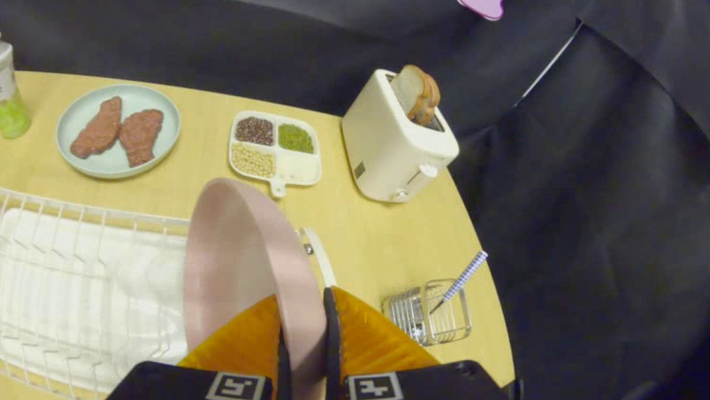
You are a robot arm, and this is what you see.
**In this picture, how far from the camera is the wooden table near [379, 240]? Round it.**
around 52 centimetres

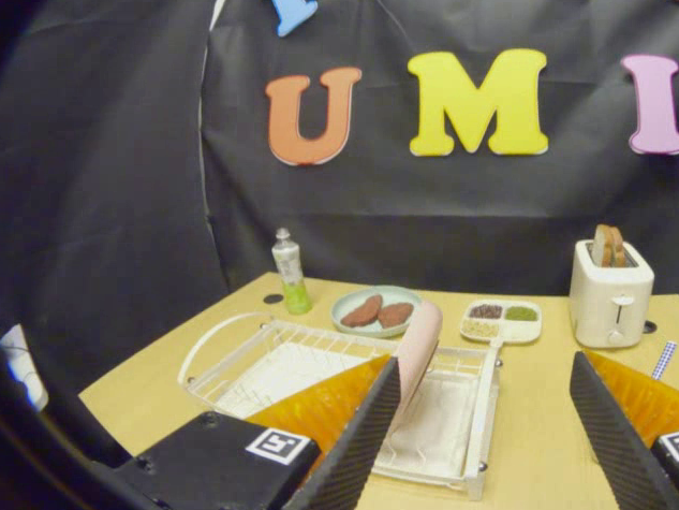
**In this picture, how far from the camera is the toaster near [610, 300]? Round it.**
around 42 centimetres

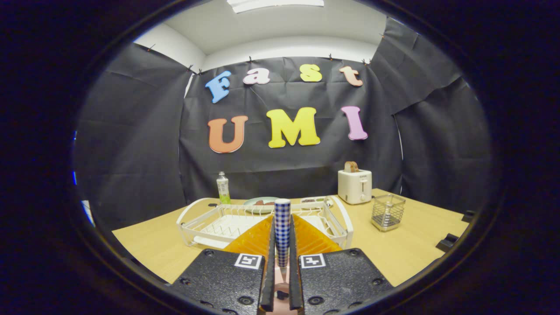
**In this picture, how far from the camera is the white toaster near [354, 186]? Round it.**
around 56 centimetres

